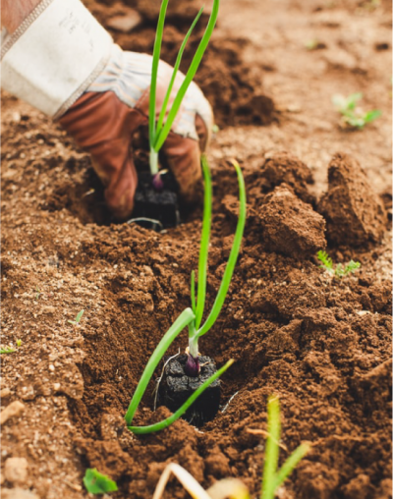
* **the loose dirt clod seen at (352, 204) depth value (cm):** 59.9
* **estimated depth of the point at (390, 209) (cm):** 65.8
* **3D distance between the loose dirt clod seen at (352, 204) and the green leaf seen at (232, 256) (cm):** 18.2
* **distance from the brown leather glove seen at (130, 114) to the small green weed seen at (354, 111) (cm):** 29.4
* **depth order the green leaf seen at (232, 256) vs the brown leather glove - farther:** brown leather glove
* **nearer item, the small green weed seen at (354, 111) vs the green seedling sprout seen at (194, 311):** green seedling sprout
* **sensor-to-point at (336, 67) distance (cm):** 89.4
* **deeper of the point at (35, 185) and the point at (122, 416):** point at (35, 185)
